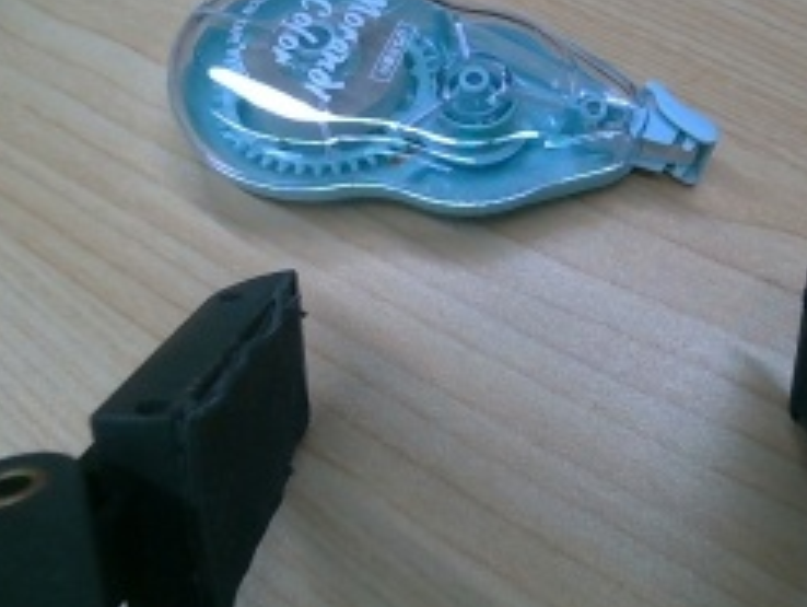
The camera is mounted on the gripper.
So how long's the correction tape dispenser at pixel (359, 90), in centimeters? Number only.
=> 9.0
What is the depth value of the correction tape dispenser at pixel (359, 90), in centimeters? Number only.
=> 11.8
